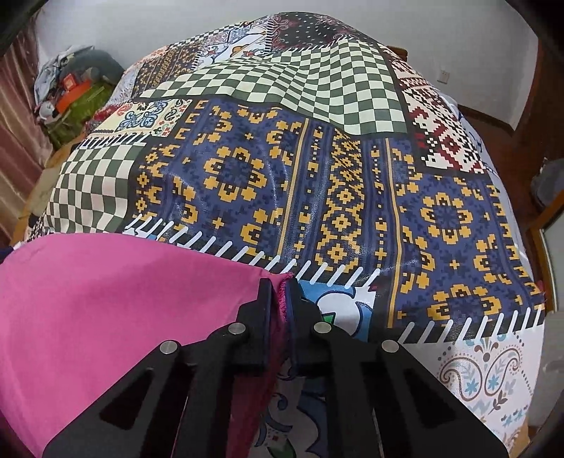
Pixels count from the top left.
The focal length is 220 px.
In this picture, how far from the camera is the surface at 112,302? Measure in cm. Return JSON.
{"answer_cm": 9.0}
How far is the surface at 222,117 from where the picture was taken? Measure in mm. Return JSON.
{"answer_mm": 147}
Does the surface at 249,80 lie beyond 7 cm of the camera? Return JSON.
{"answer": true}
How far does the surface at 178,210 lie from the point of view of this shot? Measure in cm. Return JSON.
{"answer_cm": 12.7}
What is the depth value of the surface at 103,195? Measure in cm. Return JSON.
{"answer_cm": 12.9}
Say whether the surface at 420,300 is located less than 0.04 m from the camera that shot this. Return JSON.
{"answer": false}
